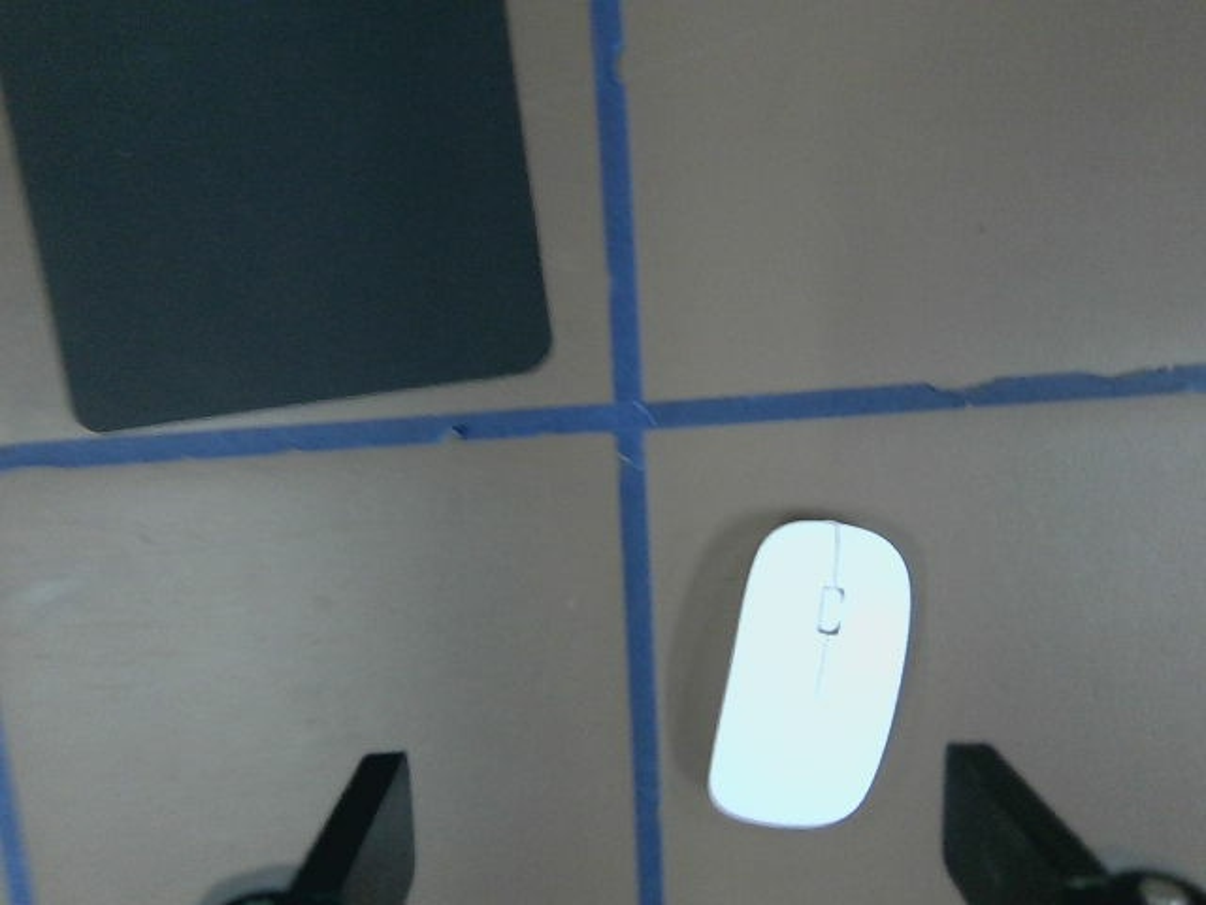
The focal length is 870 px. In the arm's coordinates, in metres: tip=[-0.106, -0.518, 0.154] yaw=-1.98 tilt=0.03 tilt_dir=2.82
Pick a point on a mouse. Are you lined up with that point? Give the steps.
Mouse: pixel (826, 602)
Where the gripper would land: (641, 565)
Offset right in the image ≈ 0.063 m
Offset up in the image ≈ -0.011 m
Image right, in the arm's axes = (cos(yaw), sin(yaw)) = (cos(-1.98), sin(-1.98)) = (-0.398, -0.917)
Image up, in the arm's axes = (-sin(yaw), cos(yaw)) = (0.917, -0.398)
Move = offset right × image right + offset up × image up = 0.063 × (-0.398, -0.917) + (-0.011) × (0.917, -0.398) = (-0.035, -0.053) m
Target = tip + move = (-0.106, -0.518) + (-0.035, -0.053) = (-0.141, -0.571) m
Length of the move = √((-0.035)² + (-0.053)²) = 0.064 m
Lined up (within 0.02 m)? 0.064 ≥ 0.02, so no
